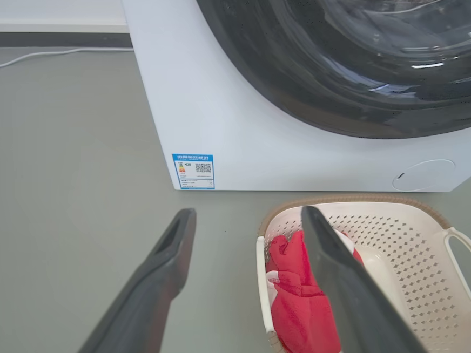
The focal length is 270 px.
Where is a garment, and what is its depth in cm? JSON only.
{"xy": [300, 308], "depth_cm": 32.9}
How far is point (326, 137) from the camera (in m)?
0.404
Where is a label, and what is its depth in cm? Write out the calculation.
Position in the image: (192, 163)
Edges: (176, 171), (213, 171)
Apparent size = 213 - 176 = 37 px
True size ≈ 6.5 cm
Depth = focal length * true size / apparent size = 270 * 6.5 / 37 = 47.4 cm
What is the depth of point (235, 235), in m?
0.499
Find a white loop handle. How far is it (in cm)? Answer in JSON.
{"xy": [451, 232], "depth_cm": 36.6}
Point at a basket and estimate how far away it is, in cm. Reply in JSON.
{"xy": [389, 223], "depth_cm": 42.7}
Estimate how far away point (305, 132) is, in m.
0.392
